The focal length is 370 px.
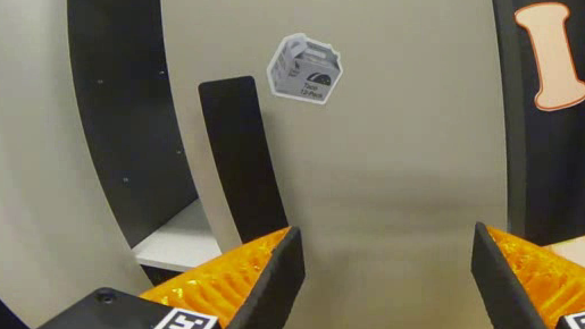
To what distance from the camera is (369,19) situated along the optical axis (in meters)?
0.243

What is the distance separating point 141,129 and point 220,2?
0.339 m

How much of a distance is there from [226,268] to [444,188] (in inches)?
8.79

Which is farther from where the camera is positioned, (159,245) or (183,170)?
(183,170)

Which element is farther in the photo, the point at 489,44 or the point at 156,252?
the point at 156,252

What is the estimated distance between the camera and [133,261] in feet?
1.533

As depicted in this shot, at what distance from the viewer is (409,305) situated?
34.4 cm

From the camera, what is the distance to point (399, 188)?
0.962ft

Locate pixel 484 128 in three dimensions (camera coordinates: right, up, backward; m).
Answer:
(0.157, 0.028, -0.265)

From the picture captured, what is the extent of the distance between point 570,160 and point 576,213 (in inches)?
7.45

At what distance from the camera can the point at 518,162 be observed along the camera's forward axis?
0.275 m

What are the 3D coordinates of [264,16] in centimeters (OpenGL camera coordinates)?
(-2.6, 12.5, -25.4)

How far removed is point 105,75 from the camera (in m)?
0.451

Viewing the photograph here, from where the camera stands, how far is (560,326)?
0.066 meters

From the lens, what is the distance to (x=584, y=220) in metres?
0.769

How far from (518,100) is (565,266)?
0.702ft

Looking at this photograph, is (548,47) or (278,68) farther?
(548,47)

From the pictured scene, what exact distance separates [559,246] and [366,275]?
51.4 centimetres

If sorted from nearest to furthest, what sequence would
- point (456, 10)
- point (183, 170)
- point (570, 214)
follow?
point (456, 10) → point (183, 170) → point (570, 214)

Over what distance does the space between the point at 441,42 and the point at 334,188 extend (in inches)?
6.32

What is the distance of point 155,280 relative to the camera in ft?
1.636

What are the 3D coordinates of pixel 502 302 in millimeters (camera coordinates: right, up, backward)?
(63, -57, -98)

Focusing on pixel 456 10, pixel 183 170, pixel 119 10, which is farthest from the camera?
pixel 183 170
